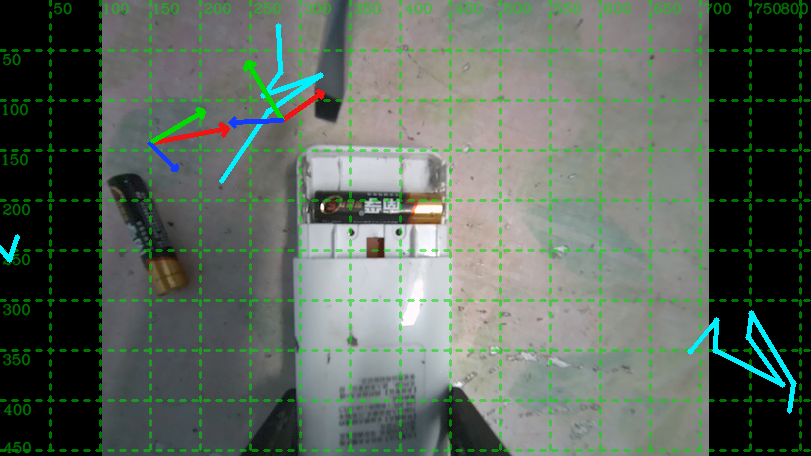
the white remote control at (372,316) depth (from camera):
8.1 cm
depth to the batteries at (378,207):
8.7 cm
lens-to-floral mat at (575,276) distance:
11.0 cm
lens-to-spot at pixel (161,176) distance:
9.3 cm
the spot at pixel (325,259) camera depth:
8.0 cm
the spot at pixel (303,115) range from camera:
10.0 cm
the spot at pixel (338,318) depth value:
7.9 cm
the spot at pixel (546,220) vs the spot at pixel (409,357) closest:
the spot at pixel (409,357)
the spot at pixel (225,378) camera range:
9.4 cm
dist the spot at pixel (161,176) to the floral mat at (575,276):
16.6 cm
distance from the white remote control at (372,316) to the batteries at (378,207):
3.3 cm
